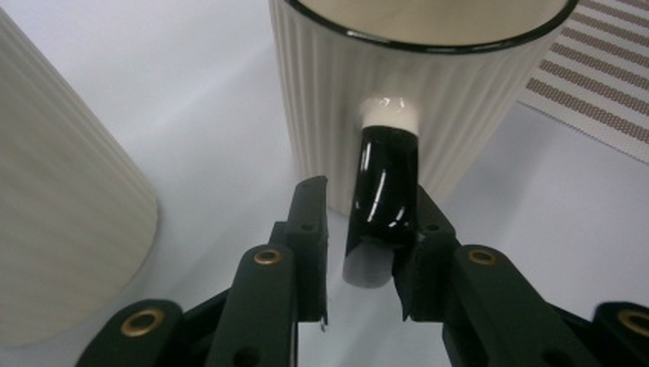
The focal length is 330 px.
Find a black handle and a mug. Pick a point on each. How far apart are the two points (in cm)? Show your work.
Black handle: pixel (381, 233), depth ≈ 6.3 cm
Mug: pixel (404, 72), depth ≈ 7.7 cm
Difference in the image plane ≈ 3.6 cm
Depth difference = 7.7 − 6.3 = 1.4 cm
Distance = √(difference in the image plane² + depth difference²) = √(3.6² + 1.4²) = 3.9 cm
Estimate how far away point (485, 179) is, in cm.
16.9
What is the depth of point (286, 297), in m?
0.057
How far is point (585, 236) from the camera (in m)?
0.153
